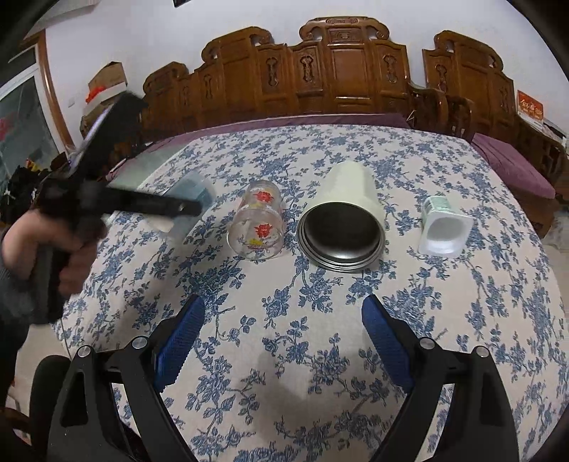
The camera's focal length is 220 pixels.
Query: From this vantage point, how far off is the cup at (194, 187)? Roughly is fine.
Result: 24 cm
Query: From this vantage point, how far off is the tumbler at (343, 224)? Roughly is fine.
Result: 24 cm
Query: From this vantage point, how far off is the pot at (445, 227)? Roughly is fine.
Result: 21 cm
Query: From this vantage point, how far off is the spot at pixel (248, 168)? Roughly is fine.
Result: 46 cm
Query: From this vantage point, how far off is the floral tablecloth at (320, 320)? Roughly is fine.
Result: 21 cm
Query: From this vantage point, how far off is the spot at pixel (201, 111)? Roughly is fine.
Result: 133 cm
